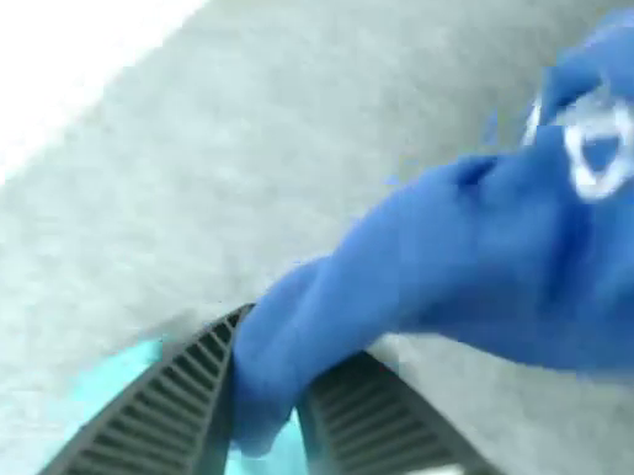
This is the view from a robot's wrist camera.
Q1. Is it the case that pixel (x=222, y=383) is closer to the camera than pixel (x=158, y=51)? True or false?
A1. True.

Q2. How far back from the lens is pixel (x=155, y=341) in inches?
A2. I'd say 15.1 in.

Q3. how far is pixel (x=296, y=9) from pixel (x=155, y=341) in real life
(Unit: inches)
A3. It's about 10.1 in.

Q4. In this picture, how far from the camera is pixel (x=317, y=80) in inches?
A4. Roughly 15.1 in.

